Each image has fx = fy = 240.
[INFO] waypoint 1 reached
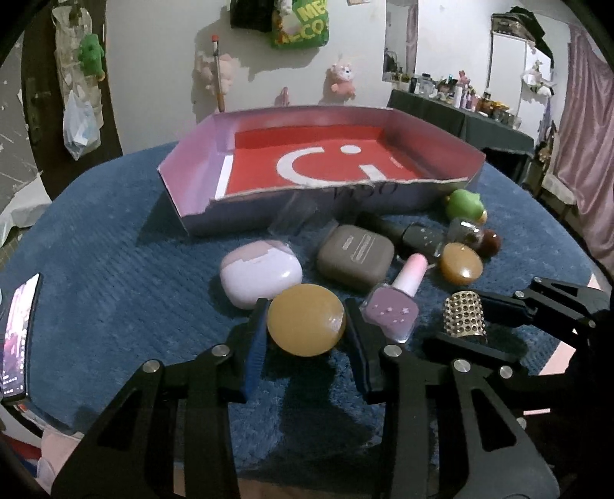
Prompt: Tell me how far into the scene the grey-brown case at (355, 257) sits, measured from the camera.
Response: 6.1 in

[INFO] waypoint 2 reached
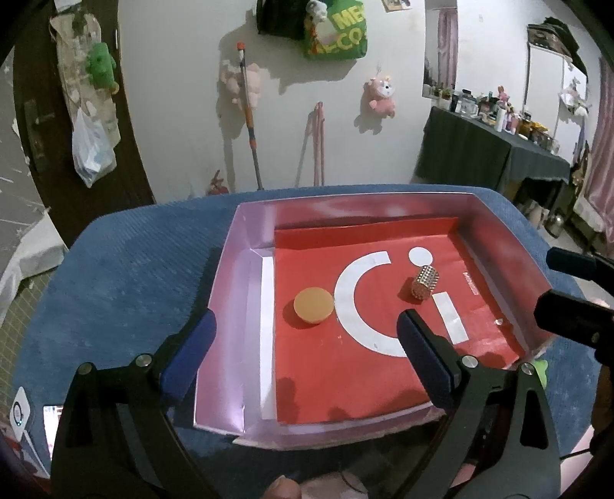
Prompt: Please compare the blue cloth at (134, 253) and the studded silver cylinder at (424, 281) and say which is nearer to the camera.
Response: The studded silver cylinder

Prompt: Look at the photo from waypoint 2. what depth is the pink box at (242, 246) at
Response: 10.3 in

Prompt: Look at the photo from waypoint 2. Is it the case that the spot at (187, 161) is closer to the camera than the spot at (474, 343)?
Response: No

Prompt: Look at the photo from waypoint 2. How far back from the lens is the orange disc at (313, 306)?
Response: 8.5 in

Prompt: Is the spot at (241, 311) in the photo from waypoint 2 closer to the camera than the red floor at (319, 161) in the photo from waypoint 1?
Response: Yes

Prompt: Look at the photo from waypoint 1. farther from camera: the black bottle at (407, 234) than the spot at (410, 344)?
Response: Yes

